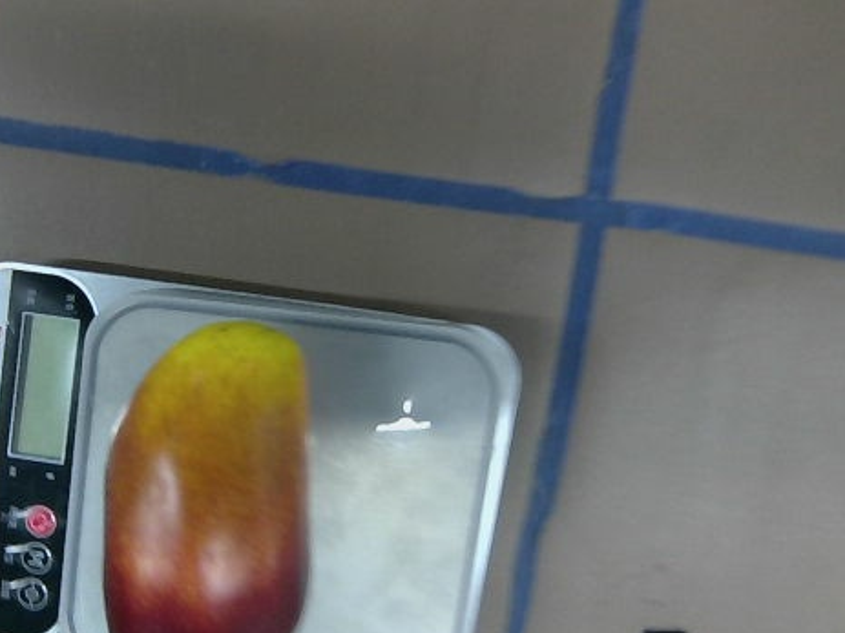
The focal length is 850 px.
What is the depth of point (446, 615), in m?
0.300
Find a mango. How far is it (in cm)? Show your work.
Location: (229, 608)
Opposite edges: (106, 514), (305, 514)
Size in pixels = 305 - 106 = 199 px
Real size ~ 5.9 cm
Distance = focal length * real size / size in pixels = 850 * 5.9 / 199 = 25.2 cm
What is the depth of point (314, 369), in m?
0.291
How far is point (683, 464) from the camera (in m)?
0.327
